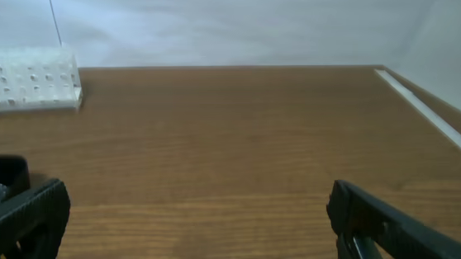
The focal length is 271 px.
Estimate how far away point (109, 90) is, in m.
0.522
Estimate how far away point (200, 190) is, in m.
0.324
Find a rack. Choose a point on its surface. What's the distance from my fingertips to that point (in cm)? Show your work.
Where the fingertips would meet: pixel (198, 196), depth: about 9.9 cm
Rack: pixel (13, 82), depth: about 41.8 cm
Ahead = object depth - fingertip depth = 41.8 - 9.9 = 31.9 cm
Right of the fingertips: about -28.6 cm
Down from the fingertips: about -7.9 cm
Distance = sqrt(ahead^2 + right^2 + down^2) = sqrt(31.9^2 + (-28.6)^2 + (-7.9)^2) = 43.6 cm
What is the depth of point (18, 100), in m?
0.434
